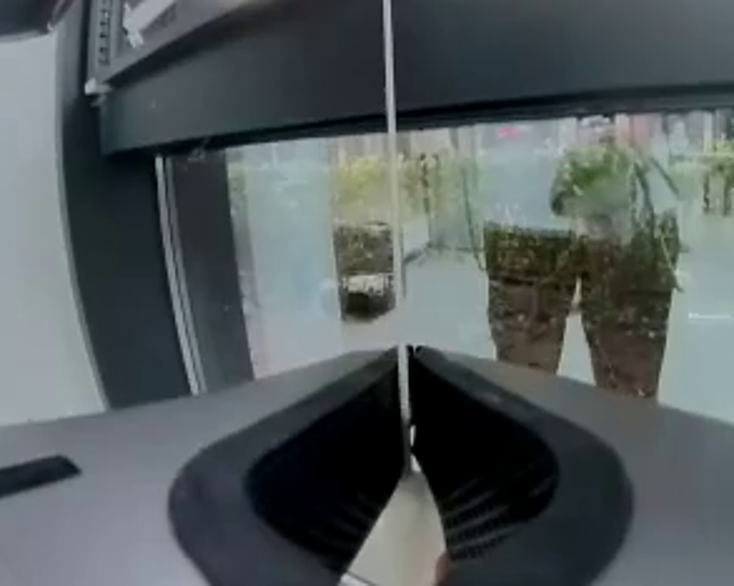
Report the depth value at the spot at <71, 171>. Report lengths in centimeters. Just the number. 37.3
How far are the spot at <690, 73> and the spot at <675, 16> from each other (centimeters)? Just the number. 2.2
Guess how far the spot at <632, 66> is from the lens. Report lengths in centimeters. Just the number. 9.7
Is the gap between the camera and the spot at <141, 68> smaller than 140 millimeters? No
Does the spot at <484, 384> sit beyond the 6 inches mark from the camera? No
